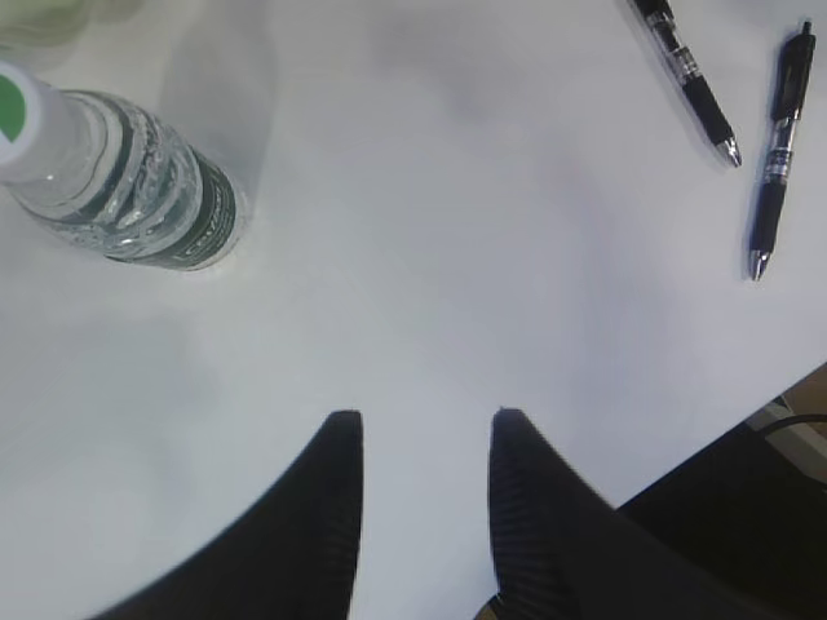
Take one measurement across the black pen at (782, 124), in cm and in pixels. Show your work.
True span: about 13.9 cm
Edge pixels: (754, 279), (800, 34)
Span in pixels = sqrt((800 - 754)^2 + (279 - 34)^2) = 249 px
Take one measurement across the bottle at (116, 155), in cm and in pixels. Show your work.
True span: about 5.6 cm
Edge pixels: (82, 245), (136, 106)
Span in pixels = sqrt((136 - 82)^2 + (245 - 106)^2) = 149 px
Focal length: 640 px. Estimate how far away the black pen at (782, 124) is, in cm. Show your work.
Distance from the camera = focal length * true span / span in pixels = 640 * 13.9 / 249 = 35.7 cm
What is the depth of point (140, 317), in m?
0.35
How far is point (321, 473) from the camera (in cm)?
9.3
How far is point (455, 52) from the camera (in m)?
0.36
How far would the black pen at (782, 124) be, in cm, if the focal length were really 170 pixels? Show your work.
Distance from the camera = focal length * true span / span in pixels = 170 * 13.9 / 249 = 9.5 cm
